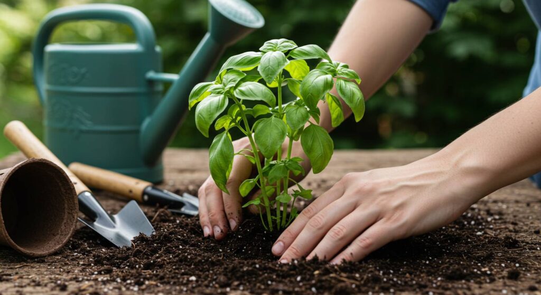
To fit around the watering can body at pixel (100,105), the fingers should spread 18.3 cm.
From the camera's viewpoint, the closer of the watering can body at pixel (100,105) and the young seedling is the young seedling.
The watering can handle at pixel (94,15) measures 17.3 cm across.
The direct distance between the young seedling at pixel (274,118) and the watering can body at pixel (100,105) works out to 46.9 cm.
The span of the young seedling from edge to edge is 15.1 cm.
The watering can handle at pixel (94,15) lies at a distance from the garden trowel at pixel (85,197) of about 34.4 cm.
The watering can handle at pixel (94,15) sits 127.1 cm from the camera.
